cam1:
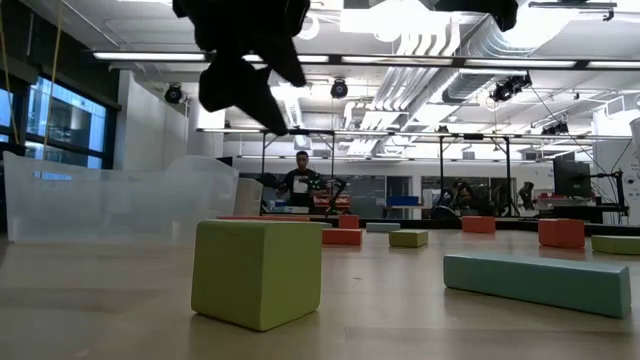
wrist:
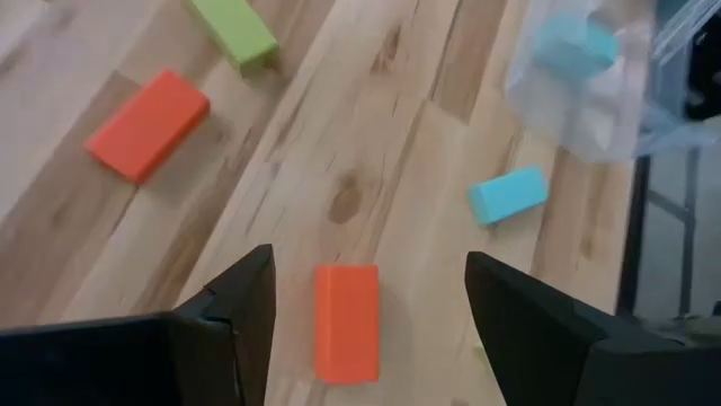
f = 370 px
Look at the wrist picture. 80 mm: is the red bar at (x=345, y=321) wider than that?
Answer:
no
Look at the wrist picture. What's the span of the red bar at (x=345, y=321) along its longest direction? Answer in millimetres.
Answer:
The maximum extent of the red bar at (x=345, y=321) is roughly 61 mm.
